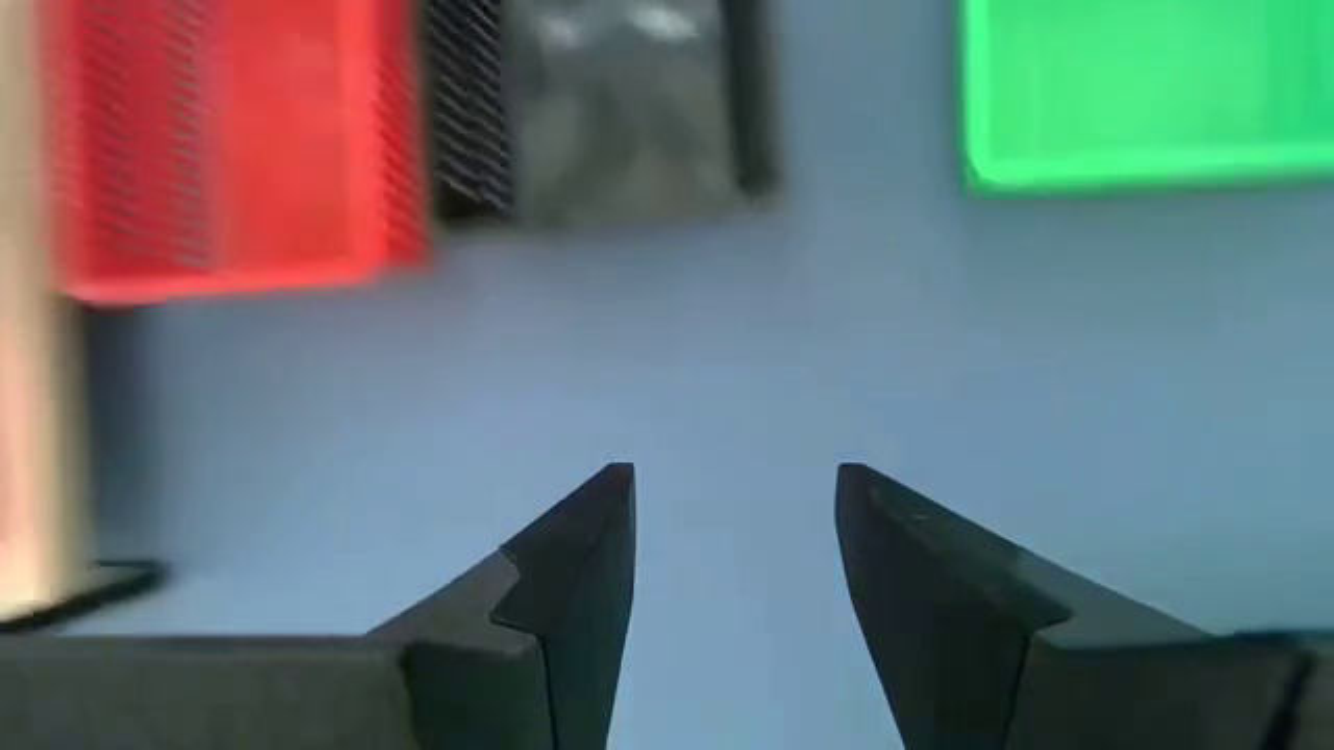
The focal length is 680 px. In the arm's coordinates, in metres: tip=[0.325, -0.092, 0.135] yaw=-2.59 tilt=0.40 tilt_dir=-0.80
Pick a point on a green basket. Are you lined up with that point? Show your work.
Green basket: pixel (1132, 92)
Spot straight below the gripper: (736, 447)
Offset right in the image ≈ 0.141 m
Offset up in the image ≈ 0.126 m
Image right, in the arm's axes = (cos(yaw), sin(yaw)) = (cos(-2.59), sin(-2.59)) = (-0.852, -0.524)
Image up, in the arm's axes = (-sin(yaw), cos(yaw)) = (0.524, -0.852)
Move = offset right × image right + offset up × image up = 0.141 × (-0.852, -0.524) + 0.126 × (0.524, -0.852) = (-0.054, -0.181) m
Goal = tip + move = (0.325, -0.092) + (-0.054, -0.181) = (0.271, -0.273) m
Distance to move = √((-0.054)² + (-0.181)²) = 0.189 m
Lined up (within 0.02 m)? 0.189 ≥ 0.02, so no
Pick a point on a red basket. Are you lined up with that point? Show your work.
Red basket: pixel (234, 142)
Spot straight below the gripper: (736, 447)
Offset right in the image ≈ -0.202 m
Offset up in the image ≈ 0.122 m
Image right, in the arm's axes = (cos(yaw), sin(yaw)) = (cos(-2.59), sin(-2.59)) = (-0.852, -0.524)
Image up, in the arm's axes = (-sin(yaw), cos(yaw)) = (0.524, -0.852)
Move = offset right × image right + offset up × image up = -0.202 × (-0.852, -0.524) + 0.122 × (0.524, -0.852) = (0.236, 0.002) m
Goal = tip + move = (0.325, -0.092) + (0.236, 0.002) = (0.561, -0.090) m
Distance to move = √(0.236² + 0.002²) = 0.236 m
Lined up (within 0.02 m)? 0.236 ≥ 0.02, so no
